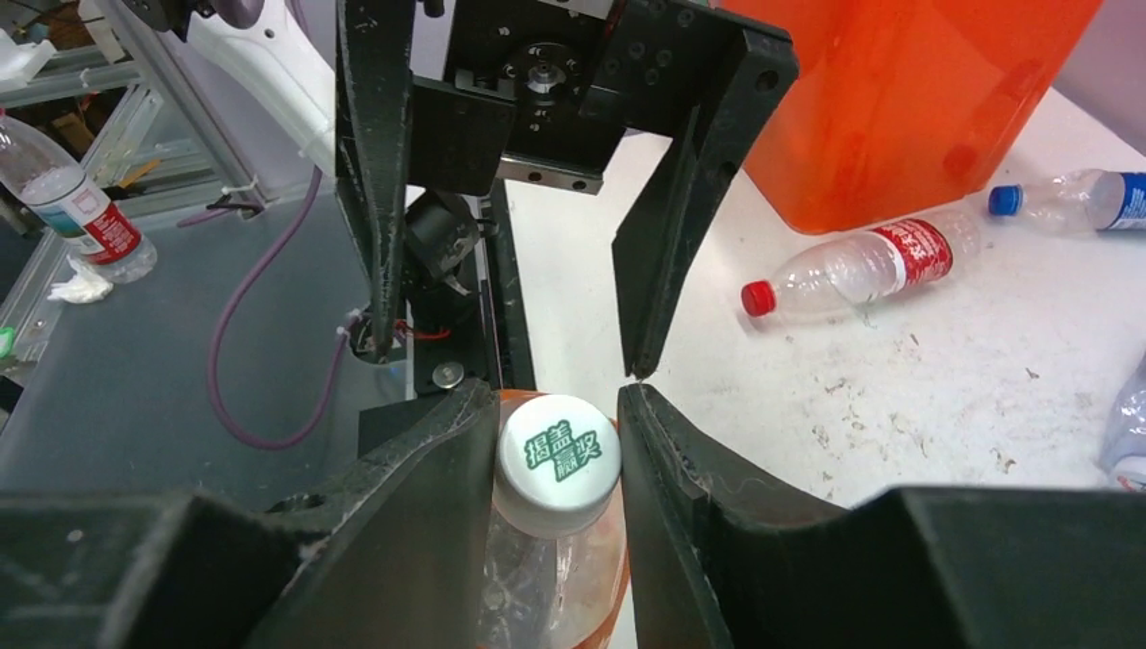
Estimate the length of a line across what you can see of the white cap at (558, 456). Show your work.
Physical size ≈ 3.2 cm
Edges: (550, 537), (565, 396)
Size in pixels = √((565 − 550)² + (537 − 396)²) = 142 px
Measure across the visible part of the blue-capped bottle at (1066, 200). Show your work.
Physical size ≈ 5.7 cm
Edges: (1066, 175), (1066, 233)
Size in pixels = 233 − 175 = 58 px
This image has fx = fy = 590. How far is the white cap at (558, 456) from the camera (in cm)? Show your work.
Depth = focal length × physical size ÷ size in pixels = 590 × 3.2 ÷ 142 = 13.3 cm
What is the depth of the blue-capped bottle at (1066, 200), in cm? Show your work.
Depth = focal length × physical size ÷ size in pixels = 590 × 5.7 ÷ 58 = 58.0 cm
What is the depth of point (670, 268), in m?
0.209
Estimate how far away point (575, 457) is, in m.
0.131
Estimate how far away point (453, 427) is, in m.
0.109
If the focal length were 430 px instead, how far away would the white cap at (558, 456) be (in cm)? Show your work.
Depth = focal length × physical size ÷ size in pixels = 430 × 3.2 ÷ 142 = 9.7 cm
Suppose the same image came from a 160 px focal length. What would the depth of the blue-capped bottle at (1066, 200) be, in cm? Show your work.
Depth = focal length × physical size ÷ size in pixels = 160 × 5.7 ÷ 58 = 15.7 cm
